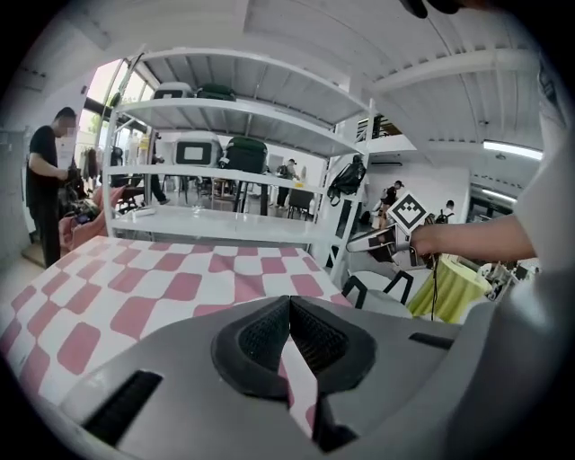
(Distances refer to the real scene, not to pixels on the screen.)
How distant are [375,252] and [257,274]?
0.292 meters

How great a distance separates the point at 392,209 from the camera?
0.776 ft

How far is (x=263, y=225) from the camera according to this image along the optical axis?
1158 millimetres

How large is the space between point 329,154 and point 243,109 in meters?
1.012

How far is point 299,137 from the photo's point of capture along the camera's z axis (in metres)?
1.038

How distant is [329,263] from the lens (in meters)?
1.944

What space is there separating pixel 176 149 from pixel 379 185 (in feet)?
17.428

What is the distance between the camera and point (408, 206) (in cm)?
21.7

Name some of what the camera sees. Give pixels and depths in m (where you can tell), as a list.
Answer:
- white shelving rack (242, 225): 1.064 m
- person (43, 179)

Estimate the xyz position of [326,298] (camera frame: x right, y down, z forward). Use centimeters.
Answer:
(8.5, 15.5, 27.1)

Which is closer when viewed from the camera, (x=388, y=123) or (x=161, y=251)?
(x=161, y=251)

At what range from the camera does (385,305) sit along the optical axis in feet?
2.211

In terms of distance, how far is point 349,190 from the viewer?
1.026 meters

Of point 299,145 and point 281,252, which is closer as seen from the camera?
point 281,252

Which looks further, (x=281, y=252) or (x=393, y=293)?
(x=393, y=293)

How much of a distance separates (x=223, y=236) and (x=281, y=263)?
24.61 inches

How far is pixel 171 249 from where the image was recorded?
32.6cm

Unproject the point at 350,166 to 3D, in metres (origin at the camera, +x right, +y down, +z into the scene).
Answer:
(0.539, -0.523, 1.037)
